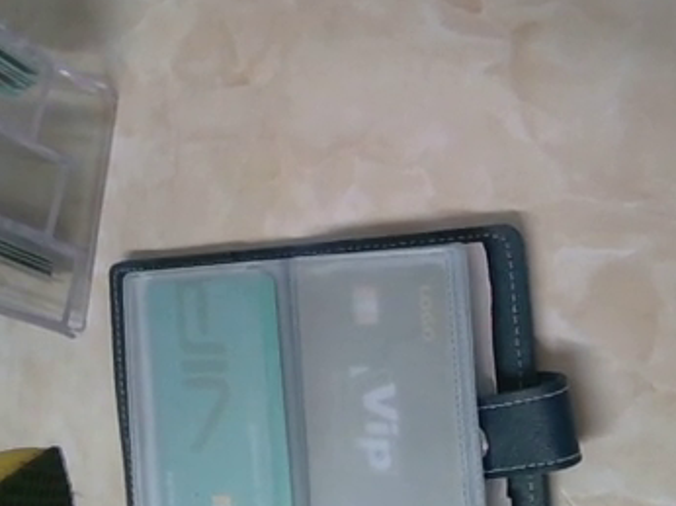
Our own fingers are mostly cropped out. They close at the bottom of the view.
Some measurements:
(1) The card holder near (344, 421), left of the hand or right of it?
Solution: Left.
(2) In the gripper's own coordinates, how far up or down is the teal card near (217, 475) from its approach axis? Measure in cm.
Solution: Down: 11.7cm.
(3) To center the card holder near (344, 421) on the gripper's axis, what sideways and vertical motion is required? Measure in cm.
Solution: Left: 1.7cm; down: 8.4cm.
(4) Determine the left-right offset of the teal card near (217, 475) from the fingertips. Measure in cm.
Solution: Left: 6.0cm.
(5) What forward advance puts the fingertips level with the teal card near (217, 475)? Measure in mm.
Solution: 115mm.
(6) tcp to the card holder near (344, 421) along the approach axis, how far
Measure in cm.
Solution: 10.5cm.
